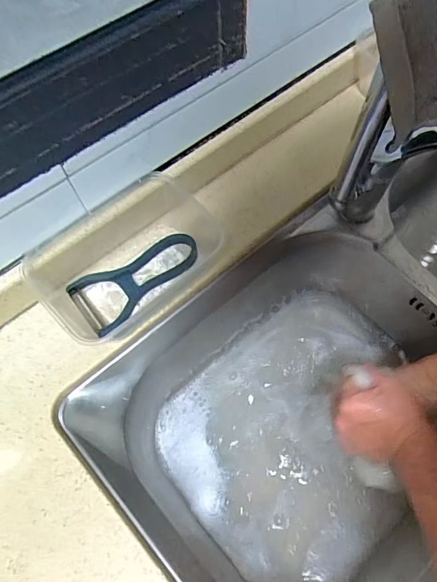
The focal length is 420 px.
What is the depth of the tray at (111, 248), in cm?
41.9
